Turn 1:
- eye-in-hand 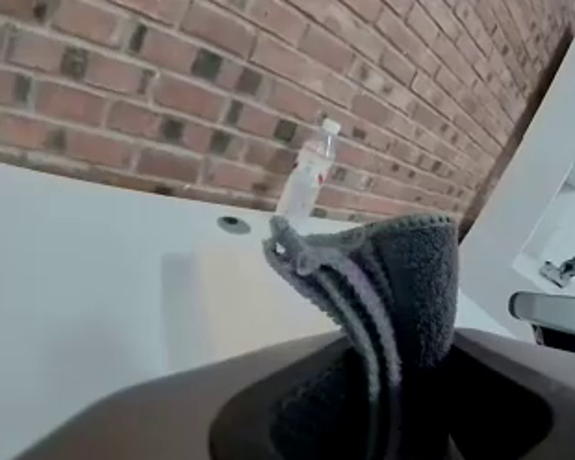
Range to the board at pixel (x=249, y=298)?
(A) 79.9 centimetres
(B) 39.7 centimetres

B

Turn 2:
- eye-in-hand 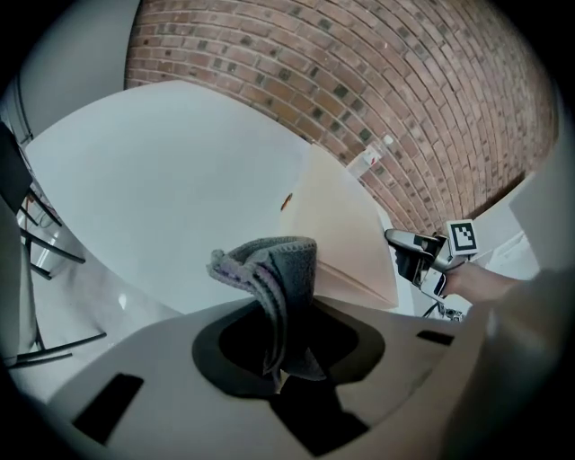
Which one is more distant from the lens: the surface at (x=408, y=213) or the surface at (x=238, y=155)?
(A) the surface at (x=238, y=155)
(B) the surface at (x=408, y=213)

B

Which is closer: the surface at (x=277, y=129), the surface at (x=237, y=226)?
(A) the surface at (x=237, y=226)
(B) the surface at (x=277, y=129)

A

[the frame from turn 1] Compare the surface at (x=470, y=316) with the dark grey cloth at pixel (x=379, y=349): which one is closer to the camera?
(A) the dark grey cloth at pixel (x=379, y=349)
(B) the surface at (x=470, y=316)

A

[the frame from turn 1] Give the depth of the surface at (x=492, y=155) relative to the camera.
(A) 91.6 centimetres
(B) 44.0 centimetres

A

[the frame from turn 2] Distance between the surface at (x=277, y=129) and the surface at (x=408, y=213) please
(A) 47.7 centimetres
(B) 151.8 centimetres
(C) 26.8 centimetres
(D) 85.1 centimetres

D

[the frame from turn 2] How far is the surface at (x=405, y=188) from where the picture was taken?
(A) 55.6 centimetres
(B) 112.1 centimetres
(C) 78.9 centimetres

A

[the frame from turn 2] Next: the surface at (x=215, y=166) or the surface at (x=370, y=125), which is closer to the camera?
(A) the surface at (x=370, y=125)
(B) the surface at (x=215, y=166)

B

